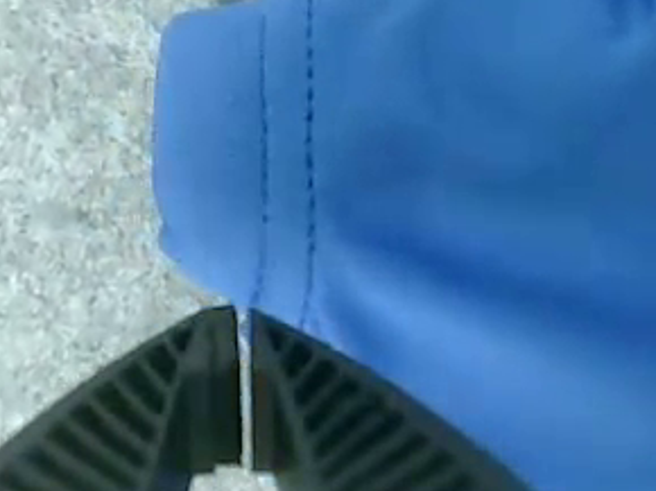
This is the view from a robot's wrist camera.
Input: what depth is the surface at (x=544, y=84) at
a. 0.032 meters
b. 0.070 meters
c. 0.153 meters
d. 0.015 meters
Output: c
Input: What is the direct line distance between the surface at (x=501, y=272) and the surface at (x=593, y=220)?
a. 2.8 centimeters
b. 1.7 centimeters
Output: b
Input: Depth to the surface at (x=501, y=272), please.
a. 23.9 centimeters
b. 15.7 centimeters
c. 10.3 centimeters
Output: b
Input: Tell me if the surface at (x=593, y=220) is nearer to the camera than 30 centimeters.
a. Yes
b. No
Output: a
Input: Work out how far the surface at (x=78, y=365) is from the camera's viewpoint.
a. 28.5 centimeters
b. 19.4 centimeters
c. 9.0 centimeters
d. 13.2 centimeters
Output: b
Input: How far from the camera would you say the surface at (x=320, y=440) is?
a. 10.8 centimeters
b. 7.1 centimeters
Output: a
